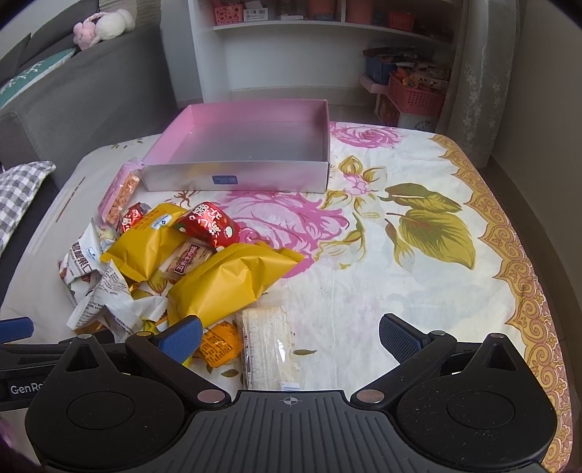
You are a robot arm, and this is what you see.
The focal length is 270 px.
[INFO] the pink box seen at [253, 145] range from camera: 404 millimeters
[INFO] the large yellow packet seen at [235, 276] est. width: 51 millimeters
[INFO] depth at the yellow chip packet seen at [144, 247]: 235 millimeters
[INFO] the large yellow packet seen at [235, 276] or the pink basket seen at [411, 100] in front: The large yellow packet
